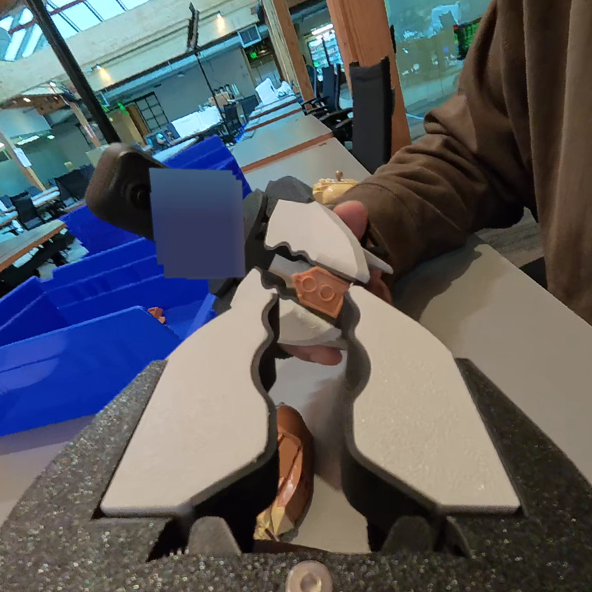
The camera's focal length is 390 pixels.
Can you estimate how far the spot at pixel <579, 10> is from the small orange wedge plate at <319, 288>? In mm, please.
~237mm

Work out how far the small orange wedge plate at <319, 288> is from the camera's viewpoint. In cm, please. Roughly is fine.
~15cm

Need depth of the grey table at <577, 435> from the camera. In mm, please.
~197mm

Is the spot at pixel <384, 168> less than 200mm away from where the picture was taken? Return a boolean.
False

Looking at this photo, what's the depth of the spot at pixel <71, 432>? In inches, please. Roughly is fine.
~15in

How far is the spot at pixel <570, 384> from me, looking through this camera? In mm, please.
~225mm

